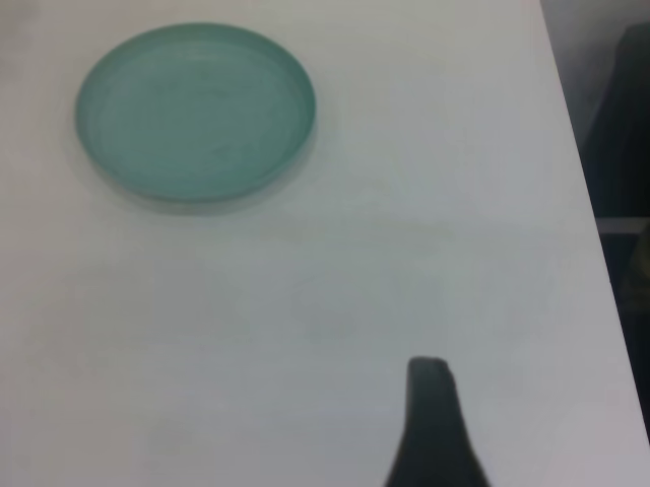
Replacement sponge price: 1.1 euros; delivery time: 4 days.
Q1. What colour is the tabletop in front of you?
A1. The tabletop is white or very light grey.

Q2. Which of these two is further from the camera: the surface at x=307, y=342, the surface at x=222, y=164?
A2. the surface at x=222, y=164

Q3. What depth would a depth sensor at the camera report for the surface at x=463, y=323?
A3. ~47.2 centimeters

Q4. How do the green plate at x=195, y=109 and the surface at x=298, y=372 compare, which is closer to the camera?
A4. the surface at x=298, y=372

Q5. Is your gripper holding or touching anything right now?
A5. No, my gripper doesn't appear to be holding or touching anything.

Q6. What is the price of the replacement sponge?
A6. 1.1 euros.

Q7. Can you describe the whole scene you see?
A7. I'm looking down at a pale tabletop with a round, teal-green plate near the upper left. A dark finger-like part, probably my gripper, shows at the bottom edge. Beyond the table's right edge the area is mostly dark.

